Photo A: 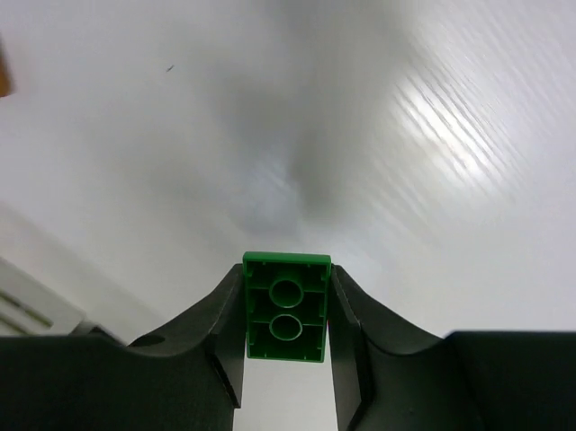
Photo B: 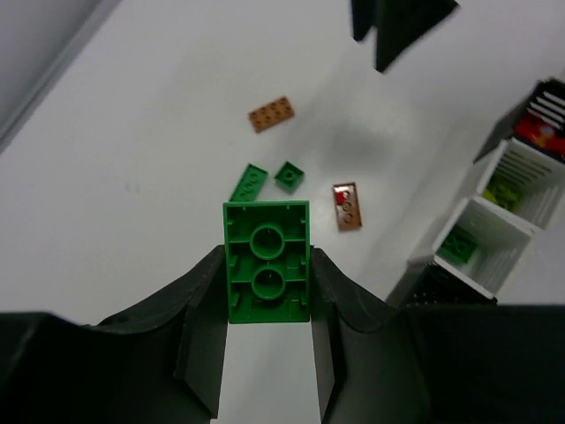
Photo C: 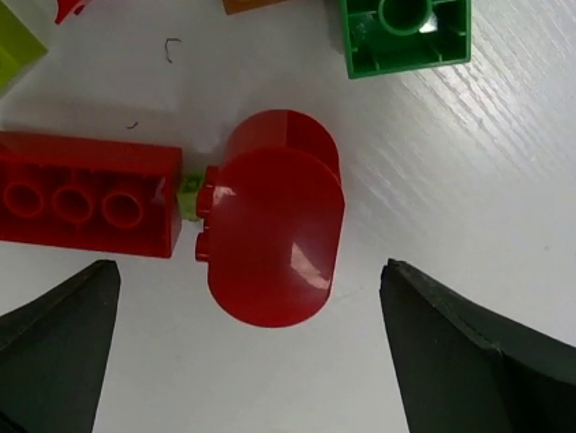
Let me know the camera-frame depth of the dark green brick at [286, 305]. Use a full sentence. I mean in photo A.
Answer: From where the picture was taken, the dark green brick at [286, 305] is about 12.9 centimeters away.
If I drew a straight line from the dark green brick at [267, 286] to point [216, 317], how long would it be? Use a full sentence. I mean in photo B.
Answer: The estimated distance from point [216, 317] to the dark green brick at [267, 286] is 3.0 centimeters.
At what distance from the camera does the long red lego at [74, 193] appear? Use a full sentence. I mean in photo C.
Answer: The distance from the camera to the long red lego at [74, 193] is 17.0 centimeters.
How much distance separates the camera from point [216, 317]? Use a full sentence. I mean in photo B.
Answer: Point [216, 317] is at a depth of 11.1 centimeters.
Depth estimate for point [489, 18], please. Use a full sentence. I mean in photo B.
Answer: Point [489, 18] sits 51.6 centimeters from the camera.
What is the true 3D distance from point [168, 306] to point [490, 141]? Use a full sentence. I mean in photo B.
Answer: Point [168, 306] and point [490, 141] sit about 49.2 centimeters from each other.
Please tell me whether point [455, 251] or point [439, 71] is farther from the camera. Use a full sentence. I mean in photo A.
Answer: Comparing how far point [455, 251] and point [439, 71] are from the camera, the farther is point [455, 251].
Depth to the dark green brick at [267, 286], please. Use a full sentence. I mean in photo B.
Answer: Along the camera's viewing axis, the dark green brick at [267, 286] is 13.6 centimeters out.
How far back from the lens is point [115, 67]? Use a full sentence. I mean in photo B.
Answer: Point [115, 67] has a depth from the camera of 56.0 centimeters.
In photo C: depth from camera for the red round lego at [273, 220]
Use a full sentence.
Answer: Along the camera's viewing axis, the red round lego at [273, 220] is 15.5 centimeters out.
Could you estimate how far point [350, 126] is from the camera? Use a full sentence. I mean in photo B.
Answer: From the lens, point [350, 126] is about 50.6 centimeters away.
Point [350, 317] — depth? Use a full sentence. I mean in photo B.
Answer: Relative to the camera, point [350, 317] sits at a depth of 7.4 centimeters.
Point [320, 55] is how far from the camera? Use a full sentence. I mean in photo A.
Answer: The distance from the camera to point [320, 55] comes out to 15.5 centimeters.
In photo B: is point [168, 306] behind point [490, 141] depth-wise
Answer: no
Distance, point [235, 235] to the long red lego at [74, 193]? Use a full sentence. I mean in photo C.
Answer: Measured point to point, point [235, 235] and the long red lego at [74, 193] are 5.6 centimeters apart.
